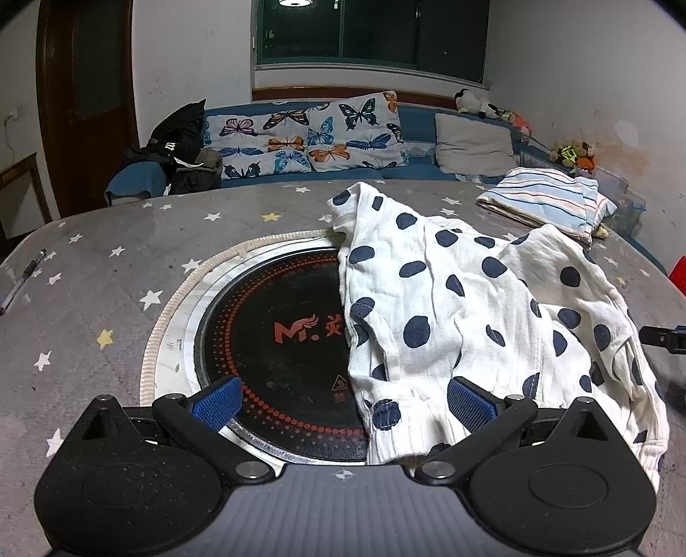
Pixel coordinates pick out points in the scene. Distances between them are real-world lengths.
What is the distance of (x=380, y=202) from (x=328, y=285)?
9.3 cm

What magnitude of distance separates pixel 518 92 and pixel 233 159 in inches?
84.74

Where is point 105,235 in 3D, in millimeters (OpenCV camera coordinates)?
(-348, -96, 360)

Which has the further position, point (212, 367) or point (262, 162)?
point (262, 162)

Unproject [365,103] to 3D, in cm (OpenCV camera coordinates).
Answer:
(11.8, -111.5, 154.3)

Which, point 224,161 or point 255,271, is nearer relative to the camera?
point 255,271

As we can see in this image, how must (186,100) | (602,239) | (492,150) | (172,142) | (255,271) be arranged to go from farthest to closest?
1. (492,150)
2. (186,100)
3. (172,142)
4. (602,239)
5. (255,271)

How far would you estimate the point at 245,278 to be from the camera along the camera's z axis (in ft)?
0.951

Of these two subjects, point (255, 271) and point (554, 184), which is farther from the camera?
point (554, 184)

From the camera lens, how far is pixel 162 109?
1416 mm

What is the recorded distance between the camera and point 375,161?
163.3 centimetres

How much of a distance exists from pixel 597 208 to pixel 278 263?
1.586 ft

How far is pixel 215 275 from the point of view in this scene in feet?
0.957

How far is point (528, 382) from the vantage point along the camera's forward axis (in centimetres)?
18.1

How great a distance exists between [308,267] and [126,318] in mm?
182

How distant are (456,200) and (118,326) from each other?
479mm

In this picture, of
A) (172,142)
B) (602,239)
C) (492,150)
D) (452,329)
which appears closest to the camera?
(452,329)

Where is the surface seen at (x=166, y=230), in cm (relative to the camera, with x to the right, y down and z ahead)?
(-23.2, -9.2, 36.1)

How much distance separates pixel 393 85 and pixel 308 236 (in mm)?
2369

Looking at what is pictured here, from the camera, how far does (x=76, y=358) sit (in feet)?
0.649

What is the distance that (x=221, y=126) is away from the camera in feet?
4.741

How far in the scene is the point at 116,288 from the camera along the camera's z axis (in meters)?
0.271

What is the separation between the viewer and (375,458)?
15.8 cm
